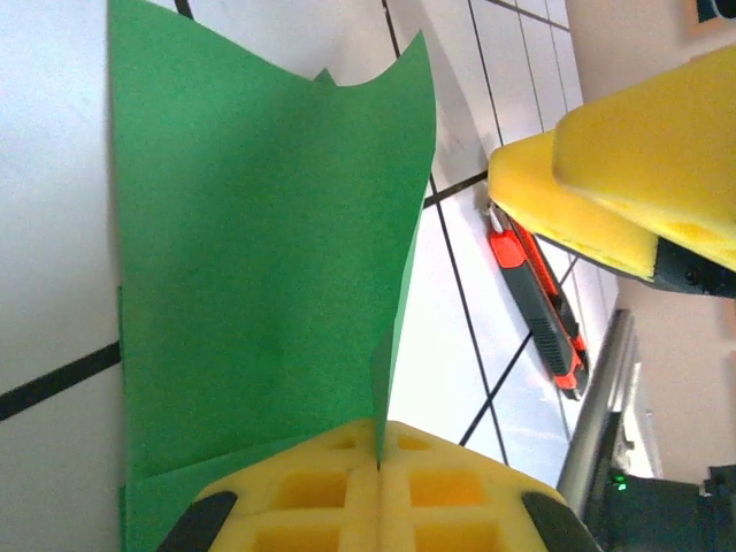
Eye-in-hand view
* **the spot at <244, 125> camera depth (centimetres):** 11.6
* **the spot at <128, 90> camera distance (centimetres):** 9.4
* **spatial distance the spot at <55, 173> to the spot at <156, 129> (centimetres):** 2.3
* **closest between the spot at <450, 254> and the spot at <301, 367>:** spot at <301, 367>
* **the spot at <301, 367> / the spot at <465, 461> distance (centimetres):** 5.8
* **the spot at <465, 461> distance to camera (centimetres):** 7.3
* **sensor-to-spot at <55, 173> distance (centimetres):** 8.3
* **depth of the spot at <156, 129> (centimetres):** 9.8
